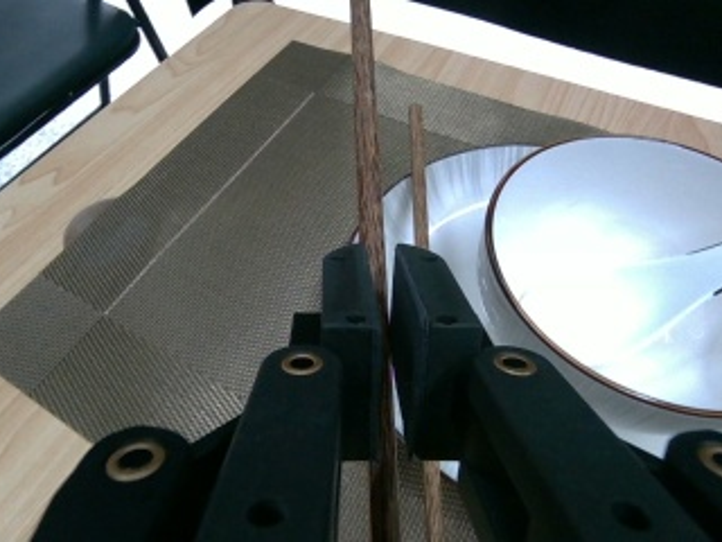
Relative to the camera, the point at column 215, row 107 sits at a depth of 33.4 cm.
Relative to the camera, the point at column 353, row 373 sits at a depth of 7.9 cm.
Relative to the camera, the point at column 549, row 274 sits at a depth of 21.7 cm.
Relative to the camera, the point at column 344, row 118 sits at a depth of 32.4 cm.
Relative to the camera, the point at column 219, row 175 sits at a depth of 29.7 cm.
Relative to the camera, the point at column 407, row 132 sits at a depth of 31.3 cm.
